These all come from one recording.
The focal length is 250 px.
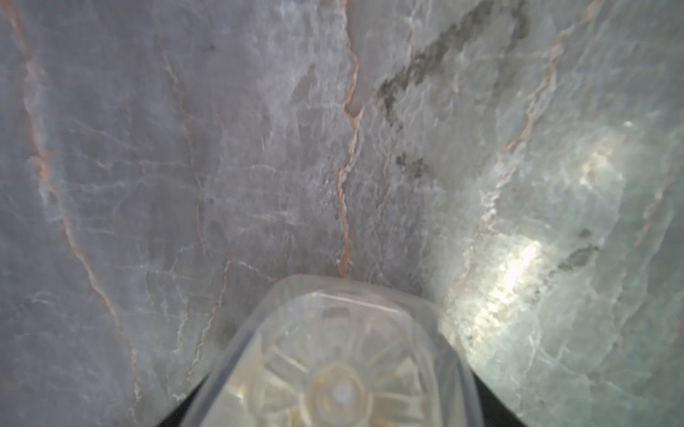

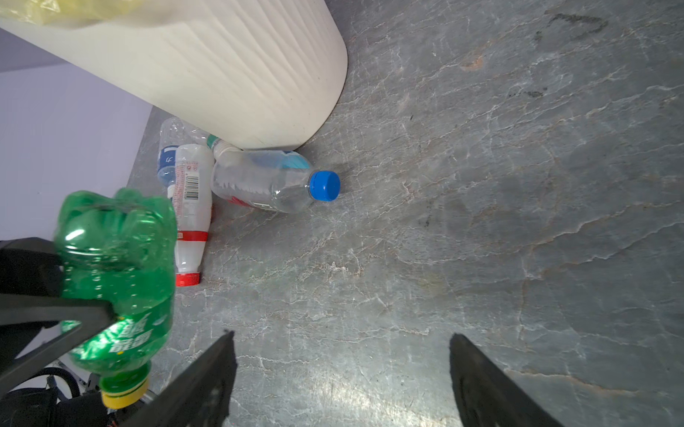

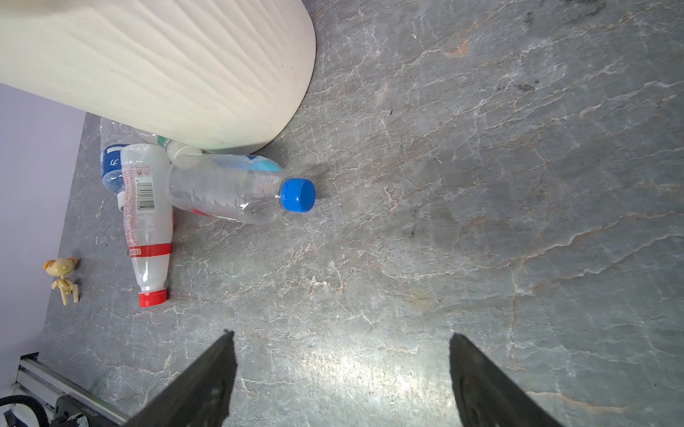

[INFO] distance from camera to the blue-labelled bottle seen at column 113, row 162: 357 millimetres
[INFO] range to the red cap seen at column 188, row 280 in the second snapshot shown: 369 millimetres
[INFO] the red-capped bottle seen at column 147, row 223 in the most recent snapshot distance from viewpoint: 327 millimetres
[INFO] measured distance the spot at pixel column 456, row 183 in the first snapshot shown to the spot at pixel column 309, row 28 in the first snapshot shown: 61 millimetres
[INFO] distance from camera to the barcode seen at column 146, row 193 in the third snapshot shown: 331 millimetres
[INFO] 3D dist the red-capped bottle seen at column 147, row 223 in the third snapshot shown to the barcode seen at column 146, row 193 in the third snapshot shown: 38 millimetres
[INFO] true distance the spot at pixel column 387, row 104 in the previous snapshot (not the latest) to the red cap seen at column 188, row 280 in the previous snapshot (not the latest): 361 millimetres
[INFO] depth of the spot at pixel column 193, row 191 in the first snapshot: 94 millimetres
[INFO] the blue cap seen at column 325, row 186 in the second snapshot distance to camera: 255 millimetres
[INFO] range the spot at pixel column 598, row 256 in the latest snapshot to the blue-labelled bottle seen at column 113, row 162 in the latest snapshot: 546 millimetres
